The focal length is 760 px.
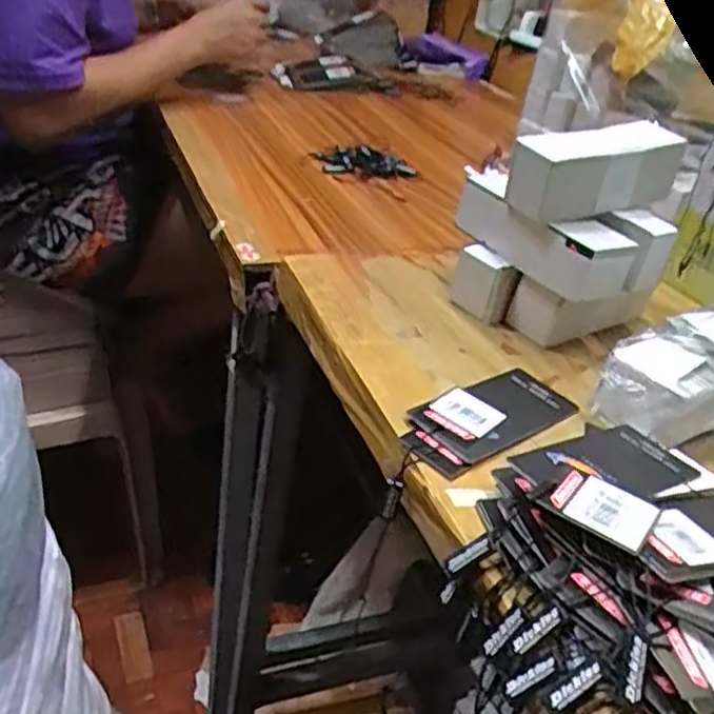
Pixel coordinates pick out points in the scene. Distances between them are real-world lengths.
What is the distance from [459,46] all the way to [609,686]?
4.523 ft

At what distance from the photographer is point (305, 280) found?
0.548 meters

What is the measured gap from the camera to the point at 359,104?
1203 millimetres

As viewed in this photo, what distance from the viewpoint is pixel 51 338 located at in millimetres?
1080

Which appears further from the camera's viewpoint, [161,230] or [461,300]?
[161,230]

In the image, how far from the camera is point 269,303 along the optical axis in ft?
1.930

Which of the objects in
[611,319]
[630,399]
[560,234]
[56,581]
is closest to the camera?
[630,399]

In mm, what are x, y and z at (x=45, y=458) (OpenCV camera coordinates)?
(-476, 155, 1158)

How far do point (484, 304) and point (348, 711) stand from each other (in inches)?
27.22

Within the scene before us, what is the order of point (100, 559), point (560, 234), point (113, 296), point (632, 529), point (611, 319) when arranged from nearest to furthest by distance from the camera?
point (632, 529) < point (560, 234) < point (611, 319) < point (113, 296) < point (100, 559)

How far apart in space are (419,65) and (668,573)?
1.216 m

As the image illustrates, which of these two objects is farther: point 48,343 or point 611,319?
point 48,343

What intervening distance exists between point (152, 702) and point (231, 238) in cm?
91.4

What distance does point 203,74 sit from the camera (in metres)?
0.987

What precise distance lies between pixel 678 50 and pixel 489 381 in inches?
18.77

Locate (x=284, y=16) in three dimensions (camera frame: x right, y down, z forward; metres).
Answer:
(-0.166, -0.784, 1.743)

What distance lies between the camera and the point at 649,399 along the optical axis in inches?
17.09

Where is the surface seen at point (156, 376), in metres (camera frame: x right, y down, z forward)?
(-0.321, 0.031, 1.212)

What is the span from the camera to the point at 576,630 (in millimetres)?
304

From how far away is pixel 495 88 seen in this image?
138.4cm

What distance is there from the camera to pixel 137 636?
1307 mm

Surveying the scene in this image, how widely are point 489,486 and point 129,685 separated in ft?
3.555

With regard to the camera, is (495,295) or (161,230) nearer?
(495,295)
